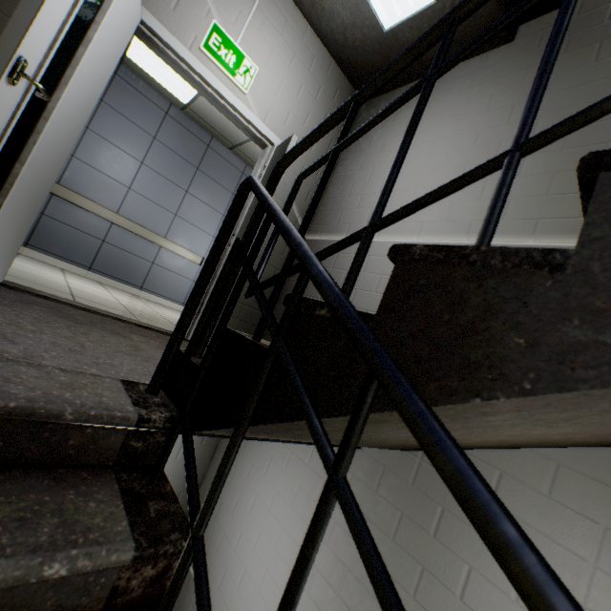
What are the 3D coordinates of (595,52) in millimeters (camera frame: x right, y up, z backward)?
(1947, 1697, -2053)

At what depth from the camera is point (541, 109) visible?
7.11ft

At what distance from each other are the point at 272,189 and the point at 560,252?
1108mm

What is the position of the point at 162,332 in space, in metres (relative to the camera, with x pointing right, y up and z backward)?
(-1.23, -0.24, -2.64)

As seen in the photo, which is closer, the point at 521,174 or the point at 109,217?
the point at 521,174

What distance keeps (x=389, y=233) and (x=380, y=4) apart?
195 centimetres

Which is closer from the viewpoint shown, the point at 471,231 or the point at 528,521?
the point at 528,521

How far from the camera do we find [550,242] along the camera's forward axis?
6.02ft

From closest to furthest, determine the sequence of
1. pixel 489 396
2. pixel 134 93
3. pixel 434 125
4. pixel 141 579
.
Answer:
1. pixel 489 396
2. pixel 141 579
3. pixel 434 125
4. pixel 134 93

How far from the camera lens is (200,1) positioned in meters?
2.45

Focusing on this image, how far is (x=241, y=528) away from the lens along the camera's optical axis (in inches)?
105

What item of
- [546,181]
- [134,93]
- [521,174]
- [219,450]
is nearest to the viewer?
[546,181]

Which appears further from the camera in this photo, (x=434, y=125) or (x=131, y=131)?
(x=131, y=131)

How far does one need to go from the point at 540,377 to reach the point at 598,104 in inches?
20.3

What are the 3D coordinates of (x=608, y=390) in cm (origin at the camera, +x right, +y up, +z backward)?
(40, -11, -40)

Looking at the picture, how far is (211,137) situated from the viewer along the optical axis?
580cm

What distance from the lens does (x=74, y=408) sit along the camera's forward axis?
0.84 metres

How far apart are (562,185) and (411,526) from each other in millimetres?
2269

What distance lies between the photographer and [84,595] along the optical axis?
679 mm

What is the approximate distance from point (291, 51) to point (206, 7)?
861 mm

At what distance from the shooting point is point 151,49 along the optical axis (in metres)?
2.46

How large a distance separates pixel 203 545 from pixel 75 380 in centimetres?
68

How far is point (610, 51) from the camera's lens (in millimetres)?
1990
